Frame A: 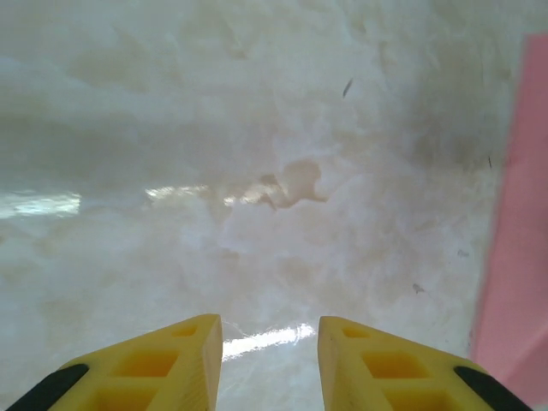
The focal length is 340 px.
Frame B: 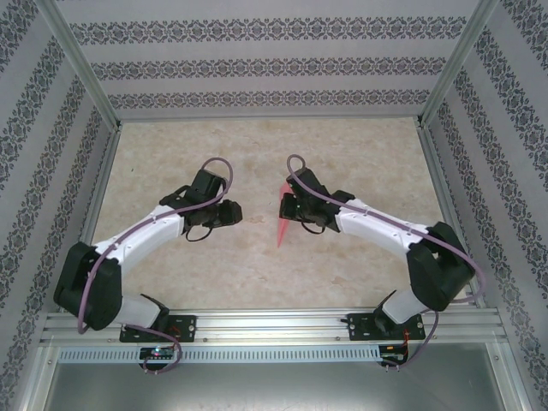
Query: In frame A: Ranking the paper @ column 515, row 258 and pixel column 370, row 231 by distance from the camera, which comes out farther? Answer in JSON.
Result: {"estimate": "paper @ column 515, row 258"}
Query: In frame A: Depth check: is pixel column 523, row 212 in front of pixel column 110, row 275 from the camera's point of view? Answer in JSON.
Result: {"estimate": false}
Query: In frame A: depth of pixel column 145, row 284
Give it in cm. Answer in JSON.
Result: {"estimate_cm": 16.8}
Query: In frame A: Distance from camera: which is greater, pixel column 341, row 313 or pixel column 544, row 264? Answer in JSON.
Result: {"estimate": "pixel column 544, row 264"}
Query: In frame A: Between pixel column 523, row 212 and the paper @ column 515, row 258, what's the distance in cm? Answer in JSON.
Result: {"estimate_cm": 4.1}
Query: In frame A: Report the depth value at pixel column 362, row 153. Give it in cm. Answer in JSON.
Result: {"estimate_cm": 21.7}
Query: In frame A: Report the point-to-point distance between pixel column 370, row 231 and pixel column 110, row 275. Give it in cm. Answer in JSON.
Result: {"estimate_cm": 15.8}
